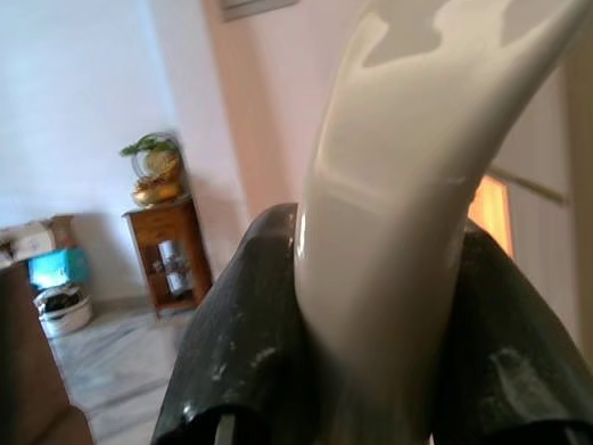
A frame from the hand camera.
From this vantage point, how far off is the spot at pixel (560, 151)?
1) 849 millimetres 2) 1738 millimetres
1
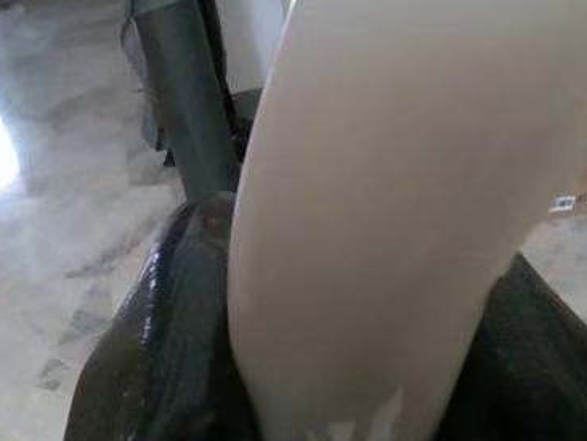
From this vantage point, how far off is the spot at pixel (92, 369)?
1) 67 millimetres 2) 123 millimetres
1
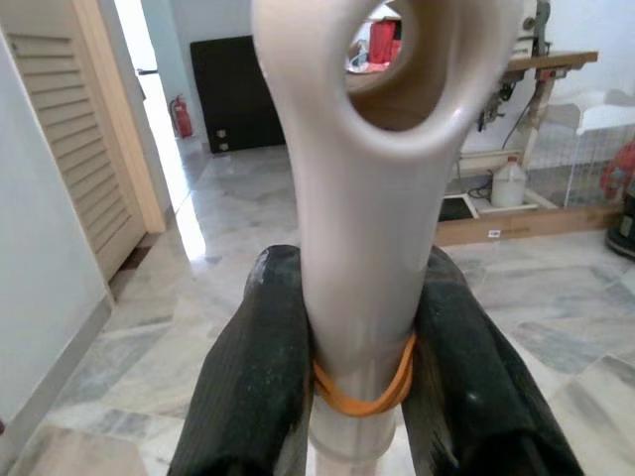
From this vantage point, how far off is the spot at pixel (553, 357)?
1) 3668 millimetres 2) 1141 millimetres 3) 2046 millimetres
2
